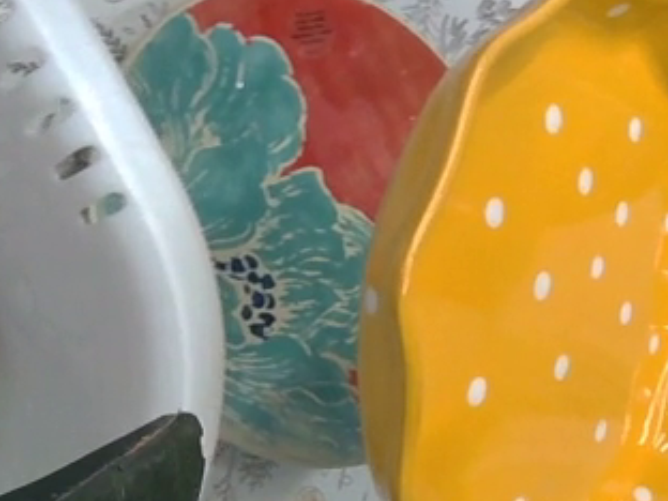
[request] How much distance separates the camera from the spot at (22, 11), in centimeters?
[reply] 19.9cm.
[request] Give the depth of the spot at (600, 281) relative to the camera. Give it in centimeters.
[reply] 25.6cm.
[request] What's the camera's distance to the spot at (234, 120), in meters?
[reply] 0.376m.
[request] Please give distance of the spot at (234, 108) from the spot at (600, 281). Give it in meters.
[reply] 0.187m.
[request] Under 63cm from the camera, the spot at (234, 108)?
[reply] Yes.
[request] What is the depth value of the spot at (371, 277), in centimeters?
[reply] 18.1cm.
